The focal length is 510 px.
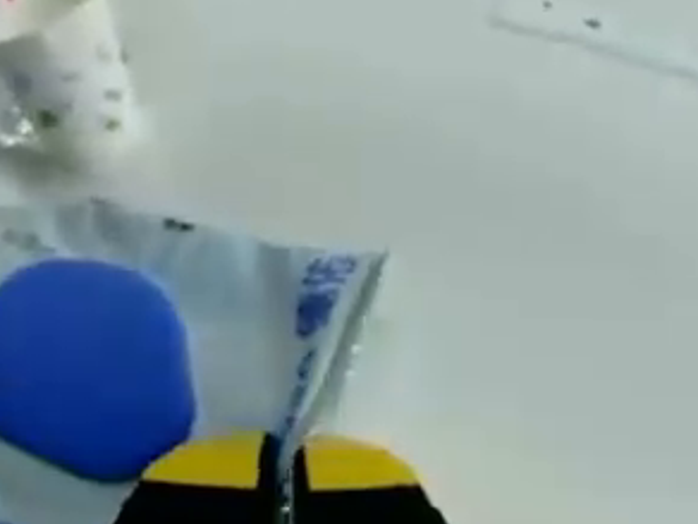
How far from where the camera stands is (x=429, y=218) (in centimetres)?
18.5

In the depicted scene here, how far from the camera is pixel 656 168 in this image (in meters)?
0.191

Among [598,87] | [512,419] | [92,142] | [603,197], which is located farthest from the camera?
[598,87]

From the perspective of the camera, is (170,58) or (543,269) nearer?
(543,269)

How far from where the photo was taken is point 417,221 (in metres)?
0.185

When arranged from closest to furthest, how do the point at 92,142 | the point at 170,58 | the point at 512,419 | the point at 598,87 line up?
the point at 512,419
the point at 92,142
the point at 598,87
the point at 170,58

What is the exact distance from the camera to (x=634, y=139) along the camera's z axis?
0.202 metres

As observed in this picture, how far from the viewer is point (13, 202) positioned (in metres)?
0.211

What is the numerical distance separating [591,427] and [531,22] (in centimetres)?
23.4

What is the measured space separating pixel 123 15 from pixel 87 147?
0.651 ft

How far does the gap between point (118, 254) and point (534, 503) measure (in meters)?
0.163

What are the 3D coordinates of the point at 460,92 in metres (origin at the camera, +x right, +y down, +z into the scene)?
(0.055, -0.080, 0.230)

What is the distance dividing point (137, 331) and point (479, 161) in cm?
14.5

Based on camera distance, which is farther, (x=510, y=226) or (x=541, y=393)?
(x=510, y=226)

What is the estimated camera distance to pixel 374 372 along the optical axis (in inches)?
5.98

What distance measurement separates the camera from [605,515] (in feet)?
0.385

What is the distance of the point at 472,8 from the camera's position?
282 millimetres

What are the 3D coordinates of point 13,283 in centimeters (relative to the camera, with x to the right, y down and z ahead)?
(-12.8, 1.1, 16.4)

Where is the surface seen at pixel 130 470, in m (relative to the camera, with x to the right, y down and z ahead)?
(-0.059, 0.061, 0.125)

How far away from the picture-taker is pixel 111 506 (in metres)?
0.122

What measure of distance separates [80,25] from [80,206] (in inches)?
2.99

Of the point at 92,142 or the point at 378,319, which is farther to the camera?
the point at 92,142

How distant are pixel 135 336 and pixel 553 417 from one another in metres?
0.130
